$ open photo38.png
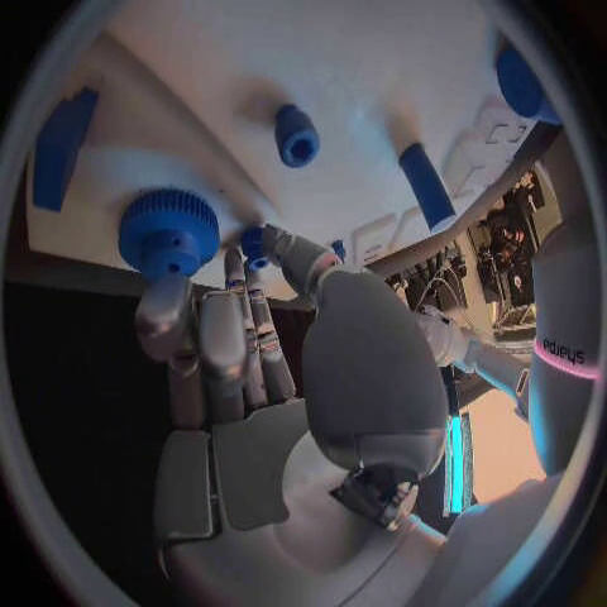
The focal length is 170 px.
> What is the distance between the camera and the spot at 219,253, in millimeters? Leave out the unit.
131
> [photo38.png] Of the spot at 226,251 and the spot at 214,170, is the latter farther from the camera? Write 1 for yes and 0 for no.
0
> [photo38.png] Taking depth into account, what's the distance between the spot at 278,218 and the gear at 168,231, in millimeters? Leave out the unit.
75
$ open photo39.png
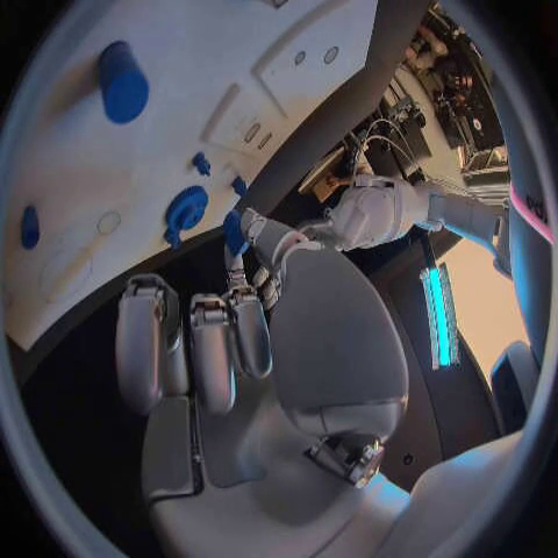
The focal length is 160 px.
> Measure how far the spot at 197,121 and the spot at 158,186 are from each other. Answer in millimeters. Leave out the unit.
63
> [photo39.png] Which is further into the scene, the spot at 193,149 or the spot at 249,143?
spot at 249,143
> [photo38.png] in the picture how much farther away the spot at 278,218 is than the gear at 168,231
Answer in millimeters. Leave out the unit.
49
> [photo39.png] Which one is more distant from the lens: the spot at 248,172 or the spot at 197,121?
spot at 248,172
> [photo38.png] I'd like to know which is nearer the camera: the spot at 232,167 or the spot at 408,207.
spot at 232,167
